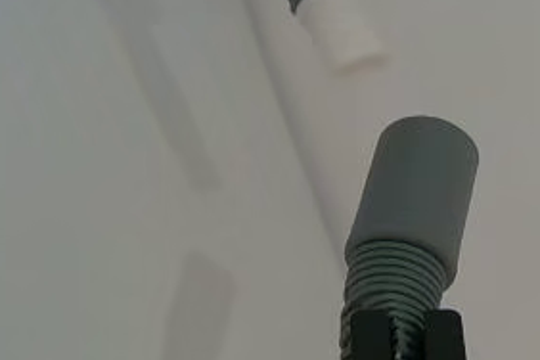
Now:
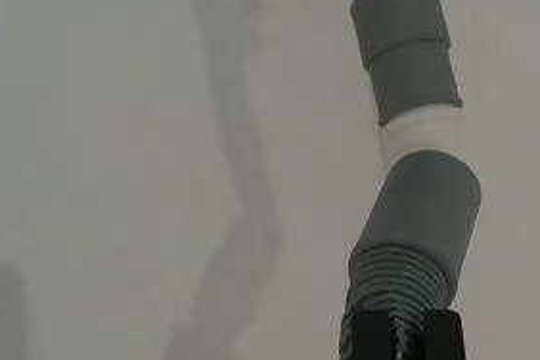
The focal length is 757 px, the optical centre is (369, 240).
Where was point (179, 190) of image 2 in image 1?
[47, 157]
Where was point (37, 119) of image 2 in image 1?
out of view
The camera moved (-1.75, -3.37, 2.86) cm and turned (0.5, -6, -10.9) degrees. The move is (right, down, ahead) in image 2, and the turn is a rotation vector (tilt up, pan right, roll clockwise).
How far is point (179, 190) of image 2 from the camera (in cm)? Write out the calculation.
Match in image 1: (47, 157)
Lens distortion: small
Corrected for the turn = (47, 157) rotated by (-0.5, 6, 10.9) degrees = (157, 117)
Parallax in y = 117 - 190 = -73 px
Pixels from centre = 117 - 240 = -123 px
Depth = (focal length * move down - pixels from centre * move ahead) / parallax = (757 * (-3.37) - (-123) * 2.86) / (-73) = (-2551.09 - (-351.78)) / (-73) = -2199.31 / (-73) = 30.1 cm
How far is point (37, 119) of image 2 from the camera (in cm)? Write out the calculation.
Match in image 1: out of view, so can't triangulate
Depth: about 26.0 cm
